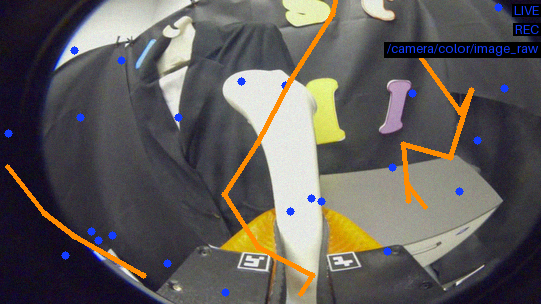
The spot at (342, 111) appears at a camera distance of 66.7 cm.
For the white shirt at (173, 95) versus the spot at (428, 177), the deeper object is the spot at (428, 177).
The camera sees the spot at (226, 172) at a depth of 32.5 cm.
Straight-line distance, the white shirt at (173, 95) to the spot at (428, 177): 71.3 cm.
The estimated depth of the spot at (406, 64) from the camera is 50.1 cm.
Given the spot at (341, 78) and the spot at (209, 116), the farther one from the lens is the spot at (341, 78).
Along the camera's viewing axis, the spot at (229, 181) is 33.1 cm out.
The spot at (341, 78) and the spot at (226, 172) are 57.7 cm apart.
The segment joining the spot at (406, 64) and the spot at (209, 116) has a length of 79.2 cm.
